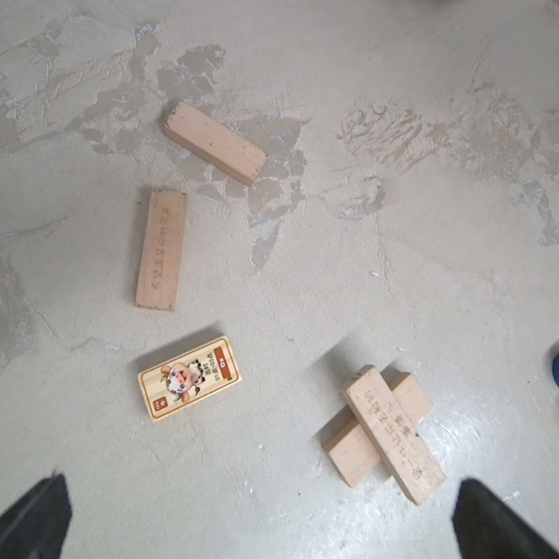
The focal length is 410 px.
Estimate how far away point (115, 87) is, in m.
0.31
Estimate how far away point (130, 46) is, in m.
0.32
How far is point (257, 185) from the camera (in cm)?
31.1
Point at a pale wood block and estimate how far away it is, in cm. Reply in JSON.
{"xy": [201, 134], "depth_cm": 29.8}
